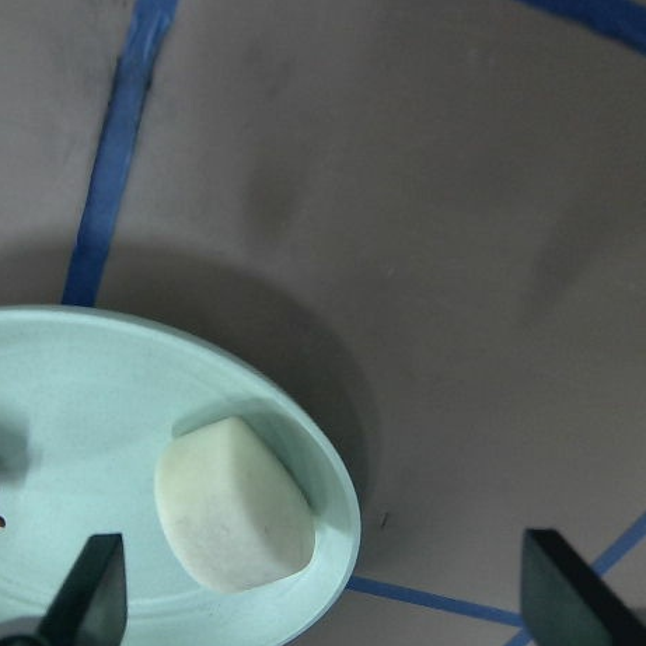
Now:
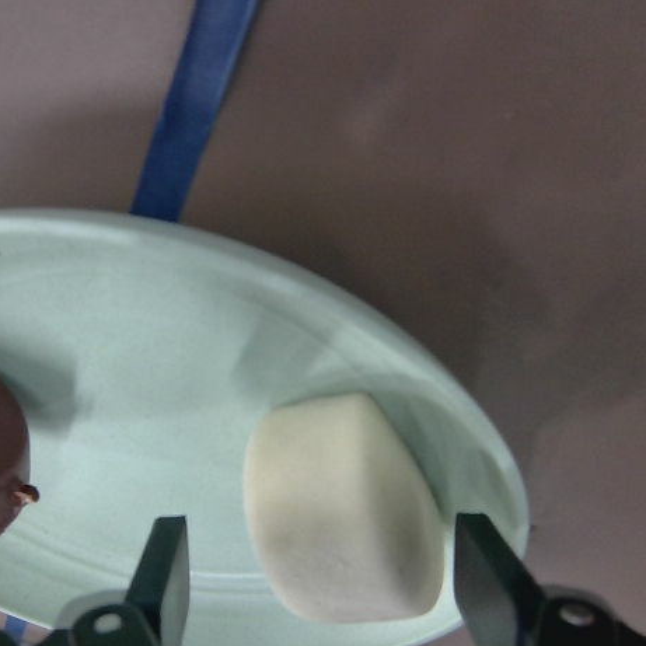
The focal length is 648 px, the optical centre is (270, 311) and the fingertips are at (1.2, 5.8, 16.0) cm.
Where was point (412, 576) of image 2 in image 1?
[277, 535]
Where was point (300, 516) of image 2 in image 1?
[194, 501]
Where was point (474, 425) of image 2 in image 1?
[307, 427]
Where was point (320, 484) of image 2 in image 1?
[206, 476]
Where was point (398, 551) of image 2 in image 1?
[263, 516]
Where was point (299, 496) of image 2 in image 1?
[192, 488]
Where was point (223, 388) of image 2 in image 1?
[138, 428]
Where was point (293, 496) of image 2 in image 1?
[188, 489]
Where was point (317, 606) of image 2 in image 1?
[214, 570]
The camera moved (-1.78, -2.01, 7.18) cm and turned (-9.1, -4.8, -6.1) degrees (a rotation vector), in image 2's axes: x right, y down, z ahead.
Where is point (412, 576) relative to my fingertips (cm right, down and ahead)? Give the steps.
Match in image 1: (277, 535)
Lens distortion: small
With the camera's turn undone = (277, 535) rotated by (9.1, 4.8, 6.1) degrees = (312, 428)
Parallax in y = 428 - 576 = -148 px
Pixels from centre = 428 - 311 = 117 px
Depth = (focal length * move down - pixels from centre * move ahead) / parallax = (648 * (-2.01) - 117 * 7.18) / (-148) = (-1302.48 - 840.06) / (-148) = -2142.54 / (-148) = 14.5 cm
Right of the camera = (x - centre x) * depth / focal length = (412 - 270) * 14.5 / 648 = 3.2 cm
Down from the camera = (y - centre y) * depth / focal length = (576 - 311) * 14.5 / 648 = 5.9 cm
Offset = (right, down, depth) - fingertips = (3.2, 5.9, 14.5) - (1.2, 5.8, 16.0) = (2.0, 0.1, -1.5) cm
Between the fingers? yes
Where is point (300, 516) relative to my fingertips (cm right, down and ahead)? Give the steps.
Match in image 1: (194, 501)
Lens distortion: small
With the camera's turn undone = (194, 501) rotated by (9.1, 4.8, 6.1) degrees = (237, 387)
Parallax in y = 387 - 516 = -129 px
Pixels from centre = 387 - 311 = 76 px
Depth = (focal length * move down - pixels from centre * move ahead) / parallax = (648 * (-2.01) - 76 * 7.18) / (-129) = (-1302.48 - 545.68) / (-129) = -1848.16 / (-129) = 14.3 cm
Right of the camera = (x - centre x) * depth / focal length = (300 - 270) * 14.3 / 648 = 0.7 cm
Down from the camera = (y - centre y) * depth / focal length = (516 - 311) * 14.3 / 648 = 4.5 cm
Offset = (right, down, depth) - fingertips = (0.7, 4.5, 14.3) - (1.2, 5.8, 16.0) = (-0.5, -1.3, -1.7) cm
Between the fingers? maybe
